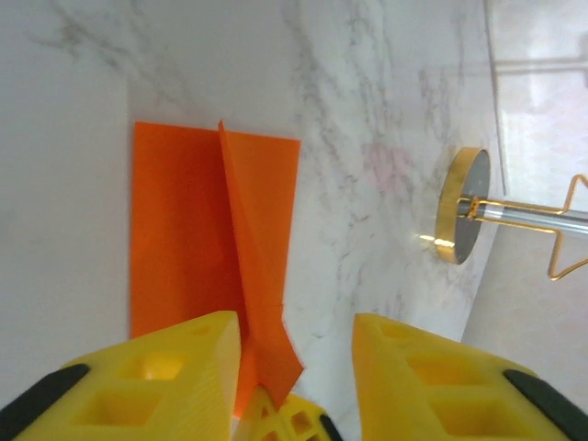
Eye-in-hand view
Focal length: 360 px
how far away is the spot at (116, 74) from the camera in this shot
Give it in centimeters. 12.5
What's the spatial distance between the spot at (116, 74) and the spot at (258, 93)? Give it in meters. 0.069
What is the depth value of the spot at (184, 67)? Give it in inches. 5.7
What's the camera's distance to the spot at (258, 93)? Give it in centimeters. 17.6
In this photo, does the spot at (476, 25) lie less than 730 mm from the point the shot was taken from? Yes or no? Yes.
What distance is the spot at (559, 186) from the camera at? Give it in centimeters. 66.4
